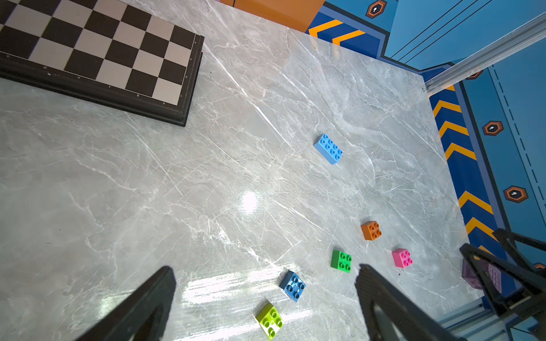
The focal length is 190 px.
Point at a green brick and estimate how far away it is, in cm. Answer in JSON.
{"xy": [270, 320], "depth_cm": 30.2}
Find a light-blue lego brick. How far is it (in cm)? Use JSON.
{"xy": [325, 145], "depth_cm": 43.3}
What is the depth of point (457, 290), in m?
0.525
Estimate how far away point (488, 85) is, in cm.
62.8
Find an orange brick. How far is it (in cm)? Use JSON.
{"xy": [370, 228], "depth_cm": 42.4}
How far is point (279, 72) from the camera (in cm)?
45.4
